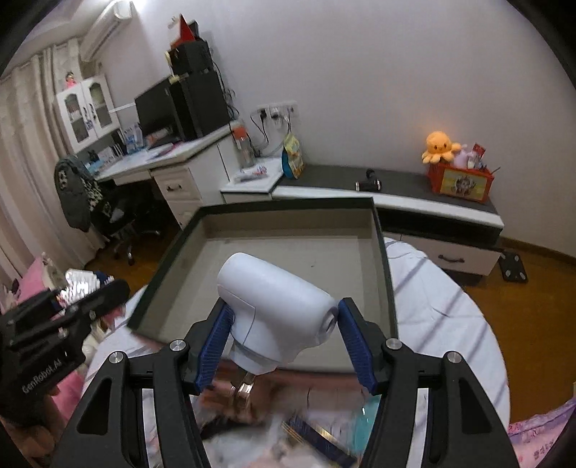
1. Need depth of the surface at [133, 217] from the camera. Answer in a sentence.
The surface at [133, 217] is at a depth of 146.6 cm.
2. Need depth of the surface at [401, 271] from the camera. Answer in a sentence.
The surface at [401, 271] is at a depth of 25.4 cm.
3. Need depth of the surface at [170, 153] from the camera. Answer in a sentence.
The surface at [170, 153] is at a depth of 96.9 cm.
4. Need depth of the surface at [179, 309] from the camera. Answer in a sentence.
The surface at [179, 309] is at a depth of 27.0 cm.
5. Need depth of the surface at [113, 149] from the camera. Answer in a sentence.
The surface at [113, 149] is at a depth of 166.0 cm.
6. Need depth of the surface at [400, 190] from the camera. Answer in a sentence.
The surface at [400, 190] is at a depth of 92.5 cm.
